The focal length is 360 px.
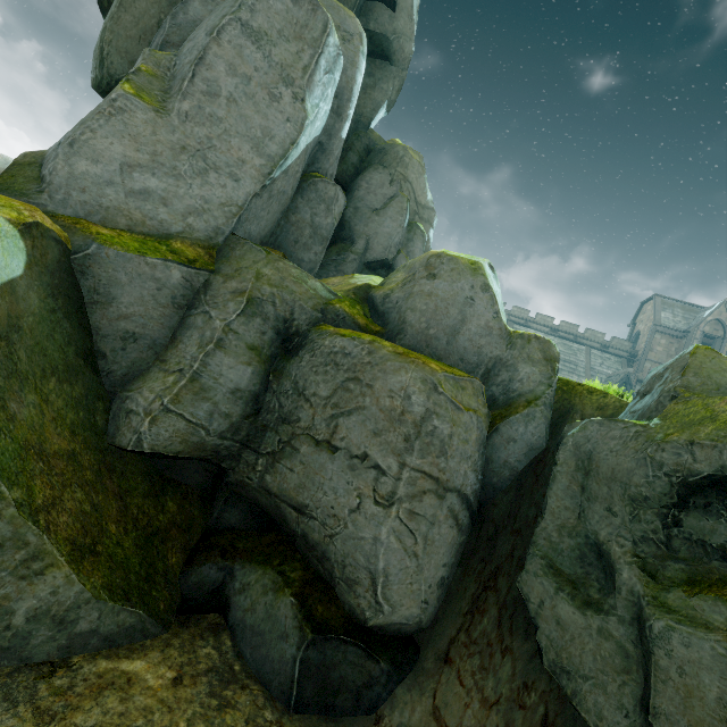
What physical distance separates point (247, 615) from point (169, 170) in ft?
29.5

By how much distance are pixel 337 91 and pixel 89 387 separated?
1143 centimetres

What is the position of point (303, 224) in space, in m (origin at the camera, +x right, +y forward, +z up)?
(-1.90, 11.59, 4.44)

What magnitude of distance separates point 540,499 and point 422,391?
3.38 meters

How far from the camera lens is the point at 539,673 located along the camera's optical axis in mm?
5703

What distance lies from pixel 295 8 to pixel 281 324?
8.33 m

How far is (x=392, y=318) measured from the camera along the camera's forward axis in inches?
321

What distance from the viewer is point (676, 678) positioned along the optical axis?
383 cm

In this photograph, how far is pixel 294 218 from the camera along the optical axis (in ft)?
37.4

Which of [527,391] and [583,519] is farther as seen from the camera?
[527,391]

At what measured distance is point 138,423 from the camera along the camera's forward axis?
6.11 metres

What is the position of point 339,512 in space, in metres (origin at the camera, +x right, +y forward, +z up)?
(-0.42, 6.30, -2.59)

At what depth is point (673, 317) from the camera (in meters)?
41.8

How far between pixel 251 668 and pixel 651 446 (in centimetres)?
692

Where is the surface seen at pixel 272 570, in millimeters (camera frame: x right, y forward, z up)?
(-1646, 6543, -3732)

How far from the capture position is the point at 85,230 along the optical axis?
6.75 meters

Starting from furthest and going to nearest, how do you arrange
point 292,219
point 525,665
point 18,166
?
point 292,219 → point 18,166 → point 525,665

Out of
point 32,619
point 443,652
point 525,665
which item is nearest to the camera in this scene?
point 32,619

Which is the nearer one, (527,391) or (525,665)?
(525,665)

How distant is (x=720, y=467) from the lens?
426 centimetres

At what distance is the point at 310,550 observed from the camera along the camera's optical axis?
6652 millimetres

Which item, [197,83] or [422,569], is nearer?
[422,569]

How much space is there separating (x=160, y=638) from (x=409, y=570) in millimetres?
4118
